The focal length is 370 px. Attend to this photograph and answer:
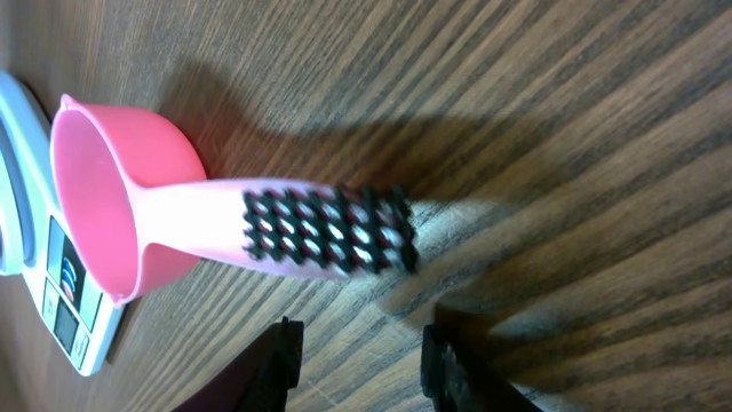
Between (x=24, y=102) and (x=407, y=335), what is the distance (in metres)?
0.280

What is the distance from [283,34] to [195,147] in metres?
0.064

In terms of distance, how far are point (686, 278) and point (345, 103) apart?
0.079 meters

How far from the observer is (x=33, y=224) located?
23.6 cm

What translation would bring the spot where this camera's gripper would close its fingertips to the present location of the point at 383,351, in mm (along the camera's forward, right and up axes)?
(14, 7, -8)

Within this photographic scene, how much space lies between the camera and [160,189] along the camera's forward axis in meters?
0.104

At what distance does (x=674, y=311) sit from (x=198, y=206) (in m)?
0.103

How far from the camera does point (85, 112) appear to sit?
0.119 m

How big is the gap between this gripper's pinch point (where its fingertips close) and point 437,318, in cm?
2.0

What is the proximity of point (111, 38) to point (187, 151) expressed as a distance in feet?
0.274

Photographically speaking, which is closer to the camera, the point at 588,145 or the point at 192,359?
the point at 588,145

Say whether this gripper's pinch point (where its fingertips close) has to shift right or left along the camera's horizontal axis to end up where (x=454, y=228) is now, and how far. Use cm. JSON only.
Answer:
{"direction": "right", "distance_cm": 2.2}

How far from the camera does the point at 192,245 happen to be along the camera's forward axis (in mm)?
101

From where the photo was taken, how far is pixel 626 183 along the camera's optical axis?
0.065 meters

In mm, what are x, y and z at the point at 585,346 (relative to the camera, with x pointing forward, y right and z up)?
(75, 46, -29)

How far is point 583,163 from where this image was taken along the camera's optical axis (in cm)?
6.8

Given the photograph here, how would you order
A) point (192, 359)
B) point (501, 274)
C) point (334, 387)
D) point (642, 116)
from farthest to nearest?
1. point (192, 359)
2. point (334, 387)
3. point (501, 274)
4. point (642, 116)

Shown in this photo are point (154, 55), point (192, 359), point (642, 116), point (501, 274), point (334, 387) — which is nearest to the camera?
point (642, 116)

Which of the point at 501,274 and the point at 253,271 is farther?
the point at 253,271

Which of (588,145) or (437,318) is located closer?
(588,145)

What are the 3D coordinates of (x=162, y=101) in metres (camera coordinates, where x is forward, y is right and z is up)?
(0.153, -0.083, 0.043)

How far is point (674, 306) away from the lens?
65mm

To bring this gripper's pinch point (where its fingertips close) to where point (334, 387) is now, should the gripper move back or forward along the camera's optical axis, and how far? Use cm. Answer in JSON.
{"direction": "forward", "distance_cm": 3.2}

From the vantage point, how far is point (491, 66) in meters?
0.074

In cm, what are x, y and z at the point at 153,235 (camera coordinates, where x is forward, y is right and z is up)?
(10.9, -6.2, -0.9)

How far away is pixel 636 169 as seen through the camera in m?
0.064

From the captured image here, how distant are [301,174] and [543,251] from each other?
0.228 ft
